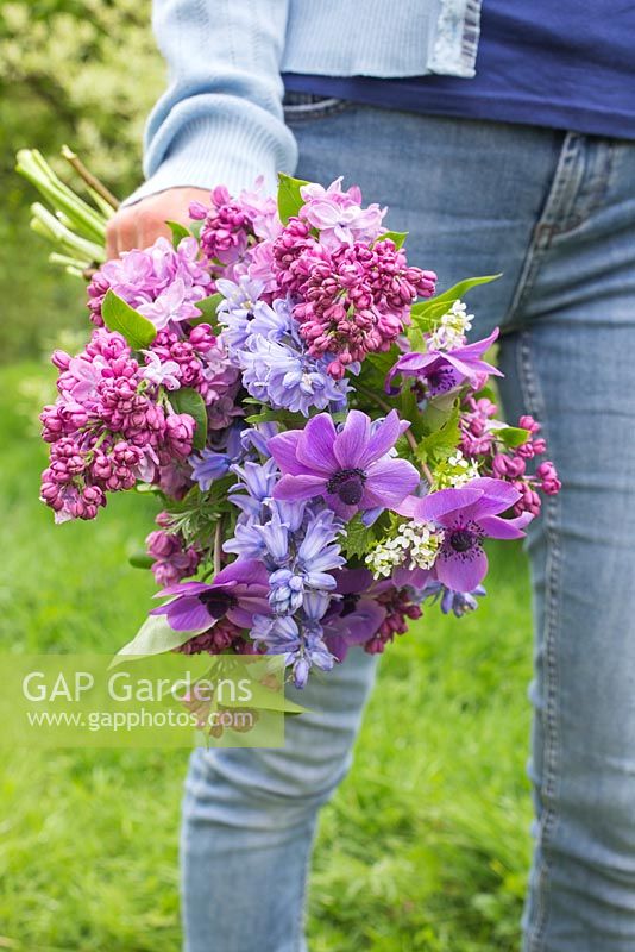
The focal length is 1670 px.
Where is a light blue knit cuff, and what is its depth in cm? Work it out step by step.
Pixel: (220, 154)
Endpoints: (124, 202), (293, 138)
Size in the image = sqrt((293 - 124)^2 + (202 - 138)^2) = 181 px
True size ≈ 11.5 cm
Depth = focal length * true size / size in the image = 1670 * 11.5 / 181 = 106.1 cm
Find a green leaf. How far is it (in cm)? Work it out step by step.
Pixel: (445, 301)
Endpoints: (413, 321), (500, 274)
Size in the image = sqrt((500 - 413)^2 + (321 - 274)^2) = 99 px
True size ≈ 5.5 cm
Depth = focal length * true size / size in the image = 1670 * 5.5 / 99 = 92.8 cm
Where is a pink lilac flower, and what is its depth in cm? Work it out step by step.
Pixel: (105, 428)
Endpoints: (83, 517), (124, 340)
Size in the image = sqrt((124 - 83)^2 + (517 - 340)^2) = 182 px
True size ≈ 9.5 cm
Depth = focal length * true size / size in the image = 1670 * 9.5 / 182 = 87.2 cm
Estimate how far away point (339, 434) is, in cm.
87.4
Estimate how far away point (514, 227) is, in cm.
113.8
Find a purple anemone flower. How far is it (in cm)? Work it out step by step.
Pixel: (344, 463)
Endpoints: (274, 458), (415, 469)
Size in the image = sqrt((415 - 274)^2 + (469 - 458)^2) = 141 px
True size ≈ 7.5 cm
Depth = focal length * true size / size in the image = 1670 * 7.5 / 141 = 88.8 cm
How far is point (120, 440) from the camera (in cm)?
88.0
